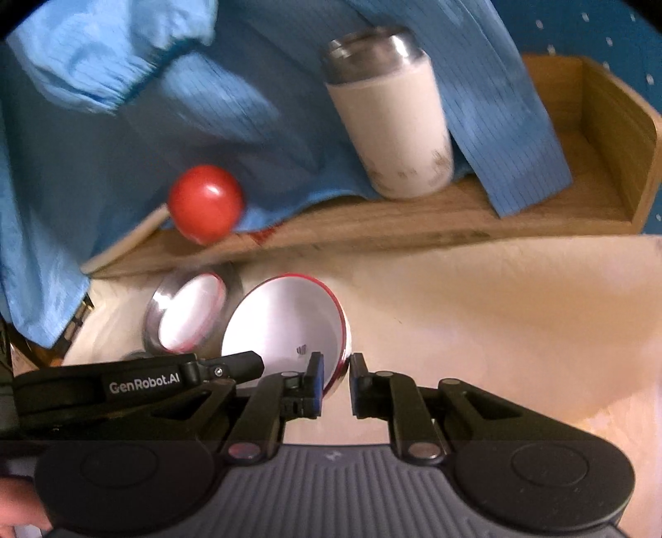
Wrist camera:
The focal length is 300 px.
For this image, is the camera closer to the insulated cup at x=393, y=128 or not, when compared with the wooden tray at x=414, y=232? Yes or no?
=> yes
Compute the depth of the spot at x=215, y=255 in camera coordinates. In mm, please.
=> 250 millimetres or so.
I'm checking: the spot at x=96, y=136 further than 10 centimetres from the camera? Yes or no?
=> yes
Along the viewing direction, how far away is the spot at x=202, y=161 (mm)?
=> I'd estimate 242 millimetres.
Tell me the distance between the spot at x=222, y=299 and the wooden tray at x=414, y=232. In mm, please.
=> Estimated: 157 millimetres.
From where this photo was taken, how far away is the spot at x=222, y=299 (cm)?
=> Its depth is about 23.6 centimetres.
